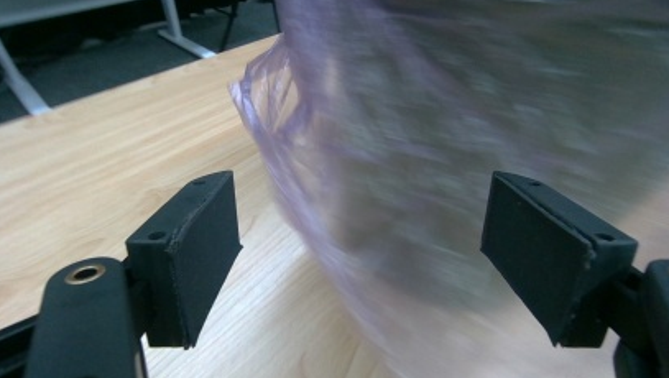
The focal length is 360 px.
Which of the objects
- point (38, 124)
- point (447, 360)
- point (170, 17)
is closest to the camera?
point (447, 360)

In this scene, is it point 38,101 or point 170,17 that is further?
point 170,17

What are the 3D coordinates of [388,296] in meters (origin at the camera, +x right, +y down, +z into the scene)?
(0.031, 0.061, 0.203)

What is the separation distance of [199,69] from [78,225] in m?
0.24

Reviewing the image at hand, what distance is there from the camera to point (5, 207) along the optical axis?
0.25m

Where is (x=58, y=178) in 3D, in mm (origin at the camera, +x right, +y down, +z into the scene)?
(-216, -8, 276)

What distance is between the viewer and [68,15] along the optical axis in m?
1.67

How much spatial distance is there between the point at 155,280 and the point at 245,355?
143mm

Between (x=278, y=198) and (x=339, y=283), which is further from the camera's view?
(x=278, y=198)

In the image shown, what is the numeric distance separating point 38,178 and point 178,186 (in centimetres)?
10.7

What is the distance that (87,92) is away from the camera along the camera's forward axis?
1.52 m

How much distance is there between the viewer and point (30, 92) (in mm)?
1421

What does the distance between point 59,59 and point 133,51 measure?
1.067 feet

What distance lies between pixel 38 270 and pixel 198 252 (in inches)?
8.26

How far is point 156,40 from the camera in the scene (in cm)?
193.3

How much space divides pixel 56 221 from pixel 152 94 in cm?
17.6

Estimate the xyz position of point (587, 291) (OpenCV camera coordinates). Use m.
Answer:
(0.048, 0.020, 0.067)

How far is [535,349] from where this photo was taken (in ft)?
0.56

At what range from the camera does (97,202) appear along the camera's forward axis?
0.26 meters

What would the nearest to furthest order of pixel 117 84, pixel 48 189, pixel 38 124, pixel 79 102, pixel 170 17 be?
pixel 48 189, pixel 38 124, pixel 79 102, pixel 117 84, pixel 170 17

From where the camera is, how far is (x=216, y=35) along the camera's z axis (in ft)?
6.53

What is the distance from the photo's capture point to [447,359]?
0.592ft

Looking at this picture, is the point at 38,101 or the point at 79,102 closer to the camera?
the point at 79,102
